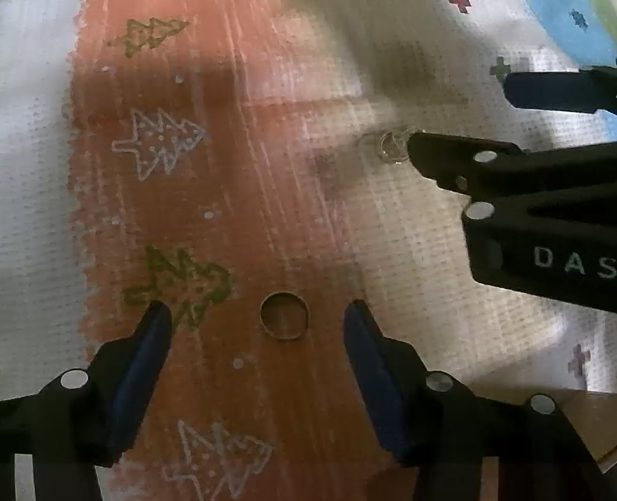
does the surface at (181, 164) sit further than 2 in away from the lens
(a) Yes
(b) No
(a) Yes
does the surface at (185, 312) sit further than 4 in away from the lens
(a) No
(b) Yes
(b) Yes
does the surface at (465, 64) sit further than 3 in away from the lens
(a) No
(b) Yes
(b) Yes
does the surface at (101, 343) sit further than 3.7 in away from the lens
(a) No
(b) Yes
(b) Yes
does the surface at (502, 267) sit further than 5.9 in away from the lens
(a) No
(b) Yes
(a) No
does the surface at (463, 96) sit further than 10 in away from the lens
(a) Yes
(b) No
(b) No
